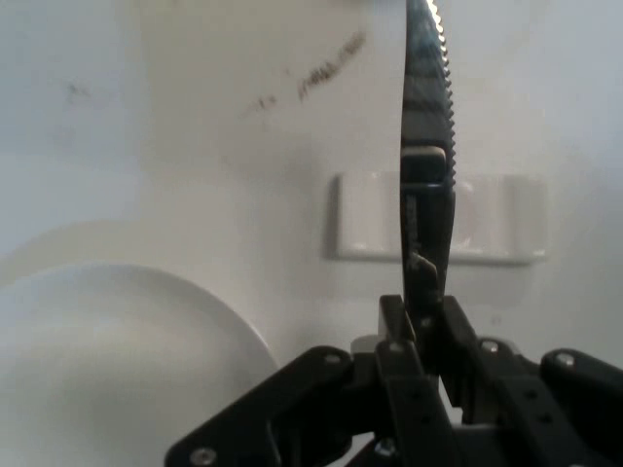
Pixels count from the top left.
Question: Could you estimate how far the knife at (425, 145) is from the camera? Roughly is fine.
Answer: ~16 centimeters

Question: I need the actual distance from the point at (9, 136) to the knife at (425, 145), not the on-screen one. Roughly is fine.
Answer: ~24 centimeters

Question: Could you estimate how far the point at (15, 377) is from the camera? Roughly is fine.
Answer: ~29 centimeters

